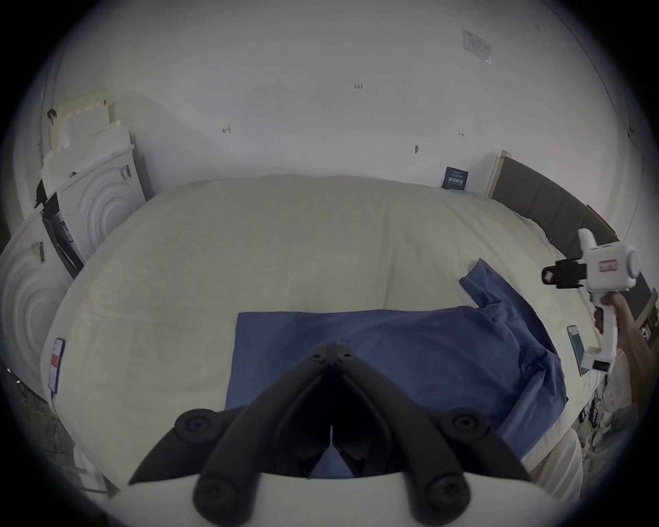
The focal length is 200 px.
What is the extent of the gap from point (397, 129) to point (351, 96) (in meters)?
0.279

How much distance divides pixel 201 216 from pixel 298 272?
1.388 feet

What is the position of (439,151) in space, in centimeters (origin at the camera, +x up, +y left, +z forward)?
(62.4, -60.4, 85.2)

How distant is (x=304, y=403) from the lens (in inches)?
2.60

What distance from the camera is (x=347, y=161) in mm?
899

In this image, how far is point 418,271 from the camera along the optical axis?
15.29 inches

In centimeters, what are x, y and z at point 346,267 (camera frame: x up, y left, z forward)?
(-0.6, -3.4, 38.6)

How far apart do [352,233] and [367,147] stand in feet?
2.125

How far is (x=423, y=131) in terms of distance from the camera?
31.06 inches

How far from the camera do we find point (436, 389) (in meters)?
0.210

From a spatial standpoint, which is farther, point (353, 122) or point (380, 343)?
point (353, 122)

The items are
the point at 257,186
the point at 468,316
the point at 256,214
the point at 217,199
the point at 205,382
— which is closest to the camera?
the point at 205,382

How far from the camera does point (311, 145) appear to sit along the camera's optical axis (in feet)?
2.757

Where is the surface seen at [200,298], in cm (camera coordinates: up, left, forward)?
(-6.3, 23.7, 30.6)

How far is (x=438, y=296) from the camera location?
0.338 metres

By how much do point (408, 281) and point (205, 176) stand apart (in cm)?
112.7

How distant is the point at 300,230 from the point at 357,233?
141mm

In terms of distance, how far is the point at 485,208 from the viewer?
2.383 ft

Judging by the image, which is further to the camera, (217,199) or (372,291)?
(217,199)

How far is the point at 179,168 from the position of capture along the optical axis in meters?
0.822

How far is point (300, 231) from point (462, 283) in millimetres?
397

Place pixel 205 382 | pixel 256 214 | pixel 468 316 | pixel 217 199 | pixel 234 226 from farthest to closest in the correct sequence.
1. pixel 217 199
2. pixel 256 214
3. pixel 234 226
4. pixel 468 316
5. pixel 205 382
